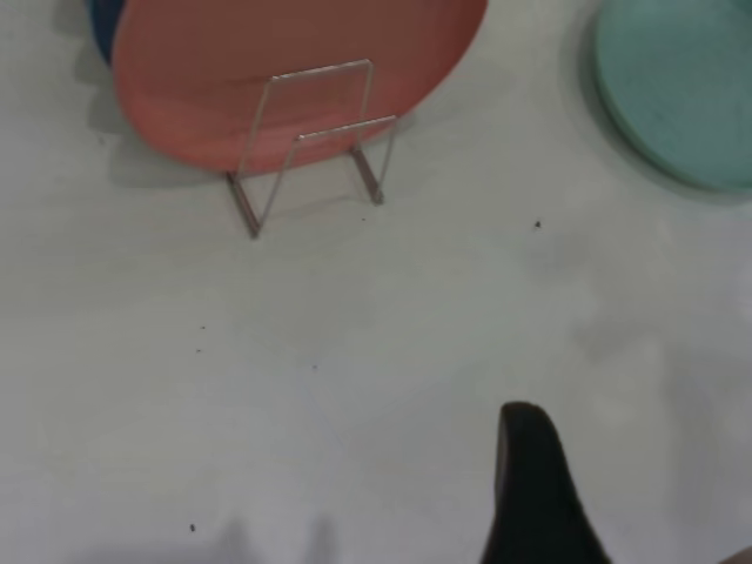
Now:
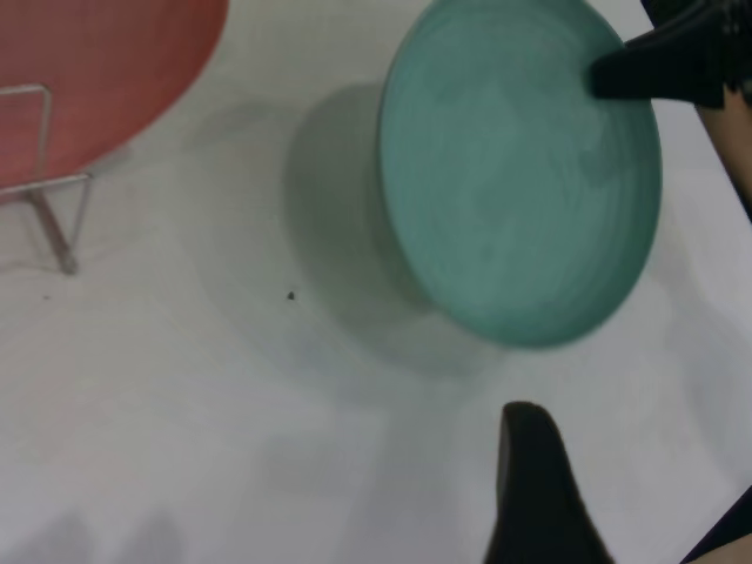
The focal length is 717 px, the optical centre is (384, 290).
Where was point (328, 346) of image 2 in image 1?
[570, 265]
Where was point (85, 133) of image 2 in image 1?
[389, 100]
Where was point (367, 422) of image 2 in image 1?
[604, 328]
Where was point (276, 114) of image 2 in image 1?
[528, 81]
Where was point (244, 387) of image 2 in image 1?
[501, 291]
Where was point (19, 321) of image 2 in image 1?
[347, 235]
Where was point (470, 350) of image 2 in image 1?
[706, 277]
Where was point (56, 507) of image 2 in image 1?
[372, 359]
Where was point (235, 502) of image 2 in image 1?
[495, 374]
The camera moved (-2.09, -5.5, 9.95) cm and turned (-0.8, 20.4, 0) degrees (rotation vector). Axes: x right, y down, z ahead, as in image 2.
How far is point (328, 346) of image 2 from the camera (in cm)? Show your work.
In image 1: (570, 265)
Lens distortion: small
Corrected for the turn = (570, 265) rotated by (0.8, -20.4, 0) degrees = (310, 256)
Parallax in y = 256 - 346 = -90 px
Pixels from centre = 256 - 290 = -34 px
Depth = (focal length · move down - pixels from centre · move ahead) / parallax = (717 · (-5.5) - (-34) · 9.95) / (-90) = (-3943.5 - (-338.3)) / (-90) = -3605.2 / (-90) = 40.1 cm
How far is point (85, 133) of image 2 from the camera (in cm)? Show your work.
In image 1: (389, 100)
Lens distortion: small
Corrected for the turn = (389, 100) rotated by (0.8, -20.4, 0) degrees = (122, 77)
Parallax in y = 77 - 133 = -56 px
Pixels from centre = 77 - 290 = -213 px
Depth = (focal length · move down - pixels from centre · move ahead) / parallax = (717 · (-5.5) - (-213) · 9.95) / (-56) = (-3943.5 - (-2119.35)) / (-56) = -1824.15 / (-56) = 32.6 cm
